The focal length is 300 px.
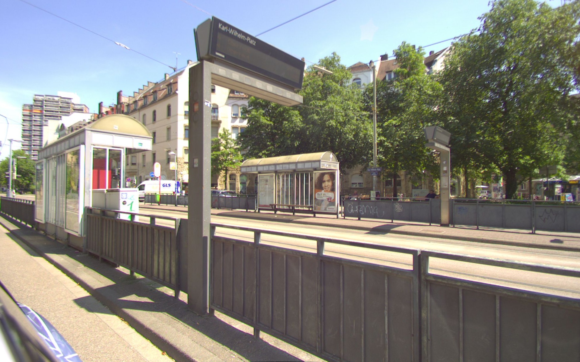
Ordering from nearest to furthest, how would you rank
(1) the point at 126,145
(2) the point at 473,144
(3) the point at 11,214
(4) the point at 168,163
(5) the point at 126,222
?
(5) the point at 126,222 → (1) the point at 126,145 → (3) the point at 11,214 → (2) the point at 473,144 → (4) the point at 168,163

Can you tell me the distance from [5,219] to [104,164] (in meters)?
12.1

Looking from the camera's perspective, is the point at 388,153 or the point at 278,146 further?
the point at 278,146

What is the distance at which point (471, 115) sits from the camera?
17.1m

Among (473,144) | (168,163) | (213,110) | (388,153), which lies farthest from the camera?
(168,163)

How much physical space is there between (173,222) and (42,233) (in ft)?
16.6

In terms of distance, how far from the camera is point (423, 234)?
9117 millimetres

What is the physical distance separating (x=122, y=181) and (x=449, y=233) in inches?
347

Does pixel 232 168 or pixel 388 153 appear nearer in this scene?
pixel 388 153

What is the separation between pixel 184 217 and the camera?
16.0m

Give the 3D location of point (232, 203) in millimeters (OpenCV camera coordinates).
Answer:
(-3241, 1382, 18526)

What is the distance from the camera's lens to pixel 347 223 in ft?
37.0

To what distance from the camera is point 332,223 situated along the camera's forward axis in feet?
37.6

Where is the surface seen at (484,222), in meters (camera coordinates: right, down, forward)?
(6.42, 1.33, 9.73)

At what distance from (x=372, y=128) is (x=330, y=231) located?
1669cm

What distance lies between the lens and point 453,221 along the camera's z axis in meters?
10.3

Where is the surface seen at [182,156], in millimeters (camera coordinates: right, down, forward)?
(-15105, -3392, 44044)

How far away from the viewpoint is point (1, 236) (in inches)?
372

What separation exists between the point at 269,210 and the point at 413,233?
27.6ft

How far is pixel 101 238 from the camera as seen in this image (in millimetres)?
6366

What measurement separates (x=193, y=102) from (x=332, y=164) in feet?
33.4

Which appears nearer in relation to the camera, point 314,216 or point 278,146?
point 314,216

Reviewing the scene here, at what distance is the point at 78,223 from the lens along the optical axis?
20.2 ft
